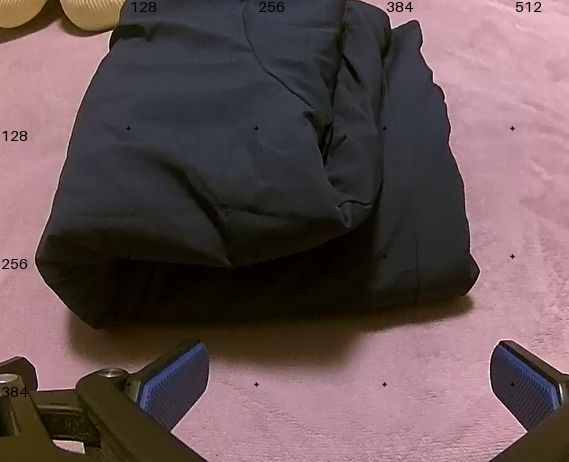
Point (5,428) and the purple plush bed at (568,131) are 0.422 m apart.
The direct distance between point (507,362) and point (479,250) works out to 0.206 m.
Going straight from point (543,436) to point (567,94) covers 0.429 m.
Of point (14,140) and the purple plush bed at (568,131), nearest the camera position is the purple plush bed at (568,131).
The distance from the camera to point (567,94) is 0.388 m.
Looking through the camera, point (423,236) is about 0.261 m away.
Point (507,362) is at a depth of 0.106 m.
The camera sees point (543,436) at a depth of 0.062 m.
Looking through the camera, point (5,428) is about 0.075 m away.
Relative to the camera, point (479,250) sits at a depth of 0.298 m.
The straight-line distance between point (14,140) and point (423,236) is 0.381 m.
